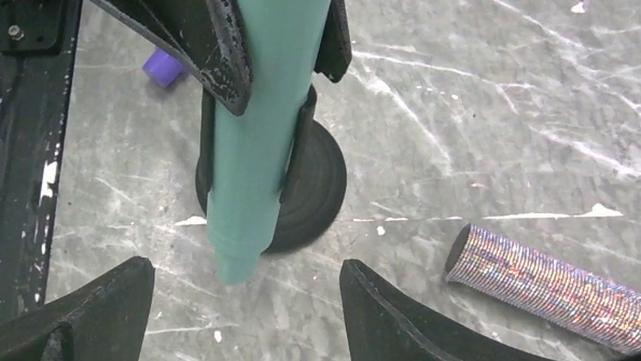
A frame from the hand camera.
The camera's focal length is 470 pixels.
**Question:** What is the forward (approach-axis) distance from the jaw tips to the glittery strip?
Options: 0.8 inches | 1.1 inches | 2.3 inches | 1.6 inches
**Answer:** 2.3 inches

**Question:** Which way, and how far, should the hand shift sideways to be centered on the glittery strip?
Options: left: 8.5 inches | right: 8.5 inches
**Answer:** right: 8.5 inches

